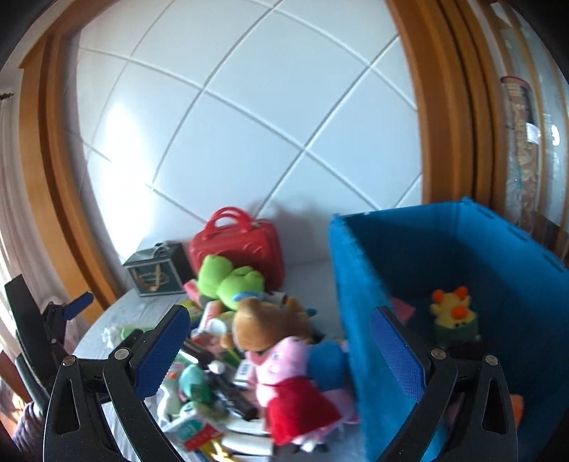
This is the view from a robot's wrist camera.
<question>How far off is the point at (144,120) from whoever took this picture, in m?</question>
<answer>0.615 m</answer>
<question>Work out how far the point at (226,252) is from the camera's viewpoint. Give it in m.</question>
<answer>0.656 m</answer>
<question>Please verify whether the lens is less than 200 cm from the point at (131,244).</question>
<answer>yes</answer>
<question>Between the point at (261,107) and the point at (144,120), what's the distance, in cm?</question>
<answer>45.0 cm</answer>
